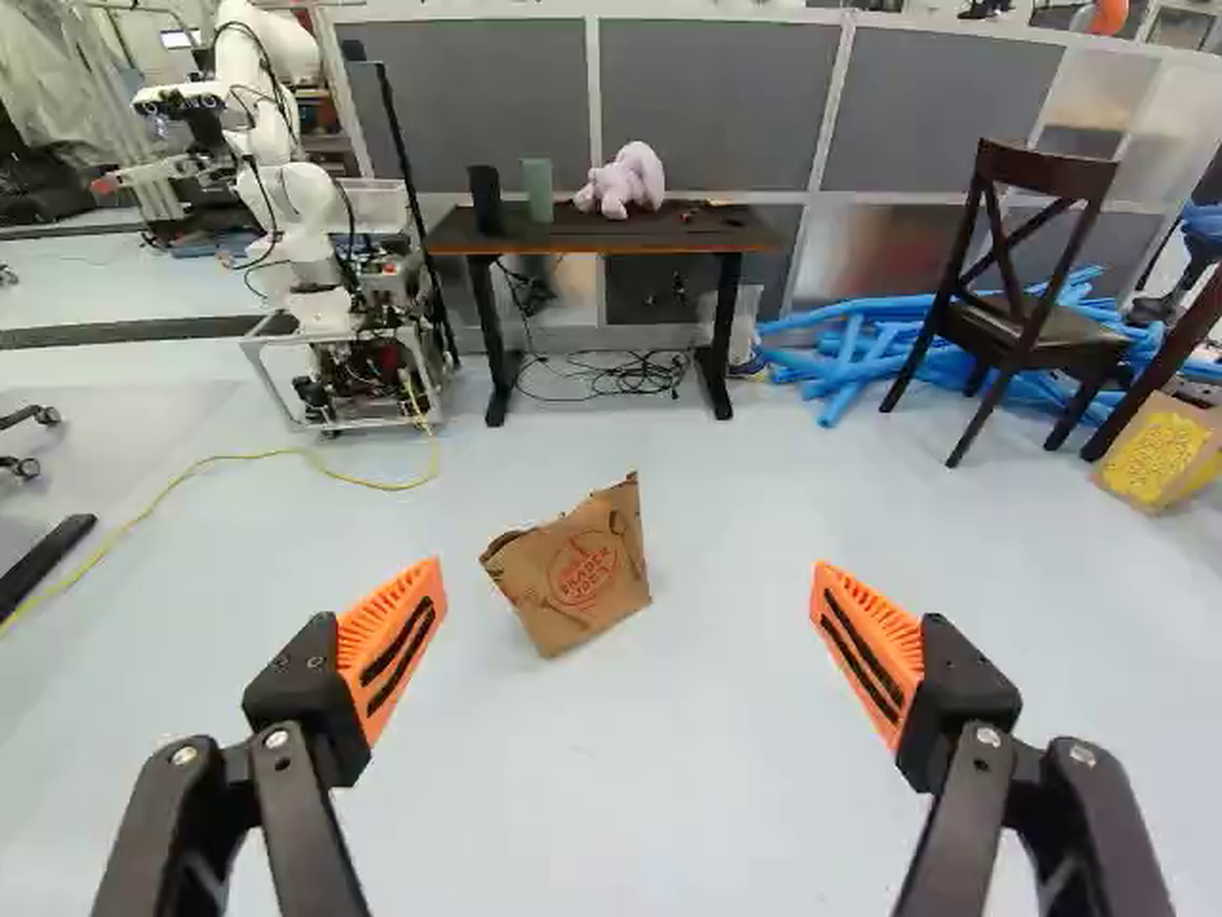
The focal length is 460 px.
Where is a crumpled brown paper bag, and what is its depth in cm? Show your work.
Location: (577, 566)
Edge pixels: (511, 604), (641, 541)
Span in pixels = √((641 − 511)² + (604 − 541)²) = 144 px
Real span ≈ 32.2 cm
Distance = focal length × real span / span in pixels = 460 × 32.2 / 144 = 102.9 cm
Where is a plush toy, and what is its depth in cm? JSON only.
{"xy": [625, 182], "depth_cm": 150.8}
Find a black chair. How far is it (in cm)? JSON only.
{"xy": [1016, 308], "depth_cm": 131.4}
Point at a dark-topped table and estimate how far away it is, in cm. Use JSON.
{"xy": [659, 237], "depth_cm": 138.8}
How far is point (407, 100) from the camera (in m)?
1.594
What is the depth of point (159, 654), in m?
1.022
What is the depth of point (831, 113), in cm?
165.9
